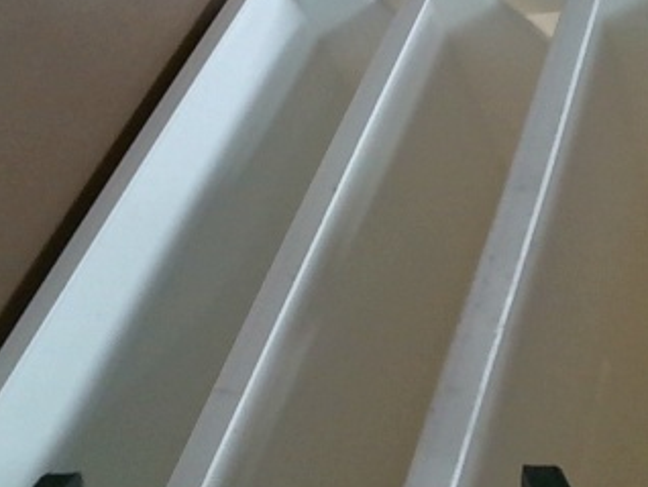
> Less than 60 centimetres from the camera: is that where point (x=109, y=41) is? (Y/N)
Y.
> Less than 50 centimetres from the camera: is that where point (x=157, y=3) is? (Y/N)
Y.
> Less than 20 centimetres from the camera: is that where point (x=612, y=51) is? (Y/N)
N.
